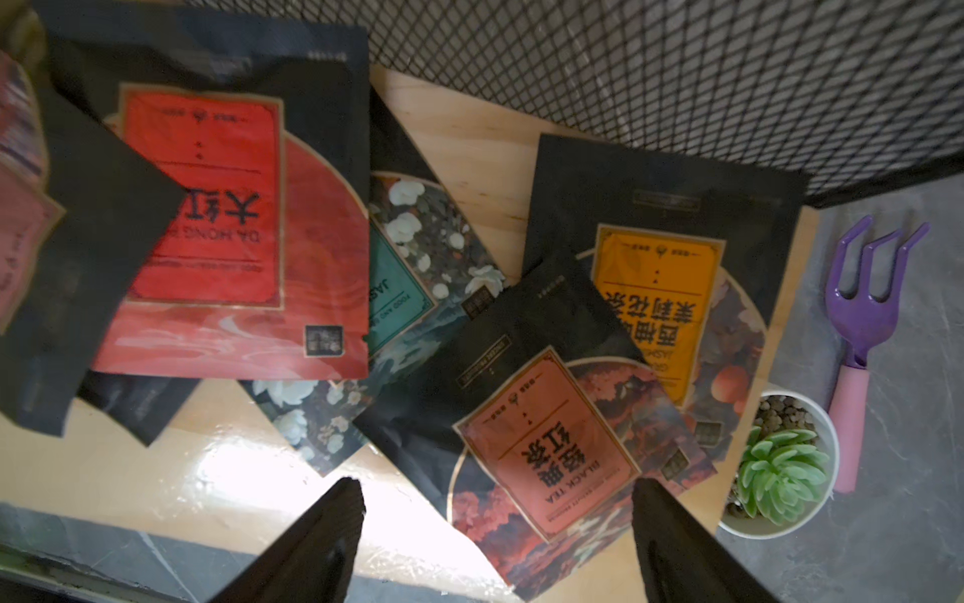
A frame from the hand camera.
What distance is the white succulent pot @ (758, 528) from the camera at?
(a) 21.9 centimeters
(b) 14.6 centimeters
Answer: (a)
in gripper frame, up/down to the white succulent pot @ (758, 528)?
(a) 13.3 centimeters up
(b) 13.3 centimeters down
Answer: (b)
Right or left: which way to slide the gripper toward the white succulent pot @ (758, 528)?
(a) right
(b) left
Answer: (a)
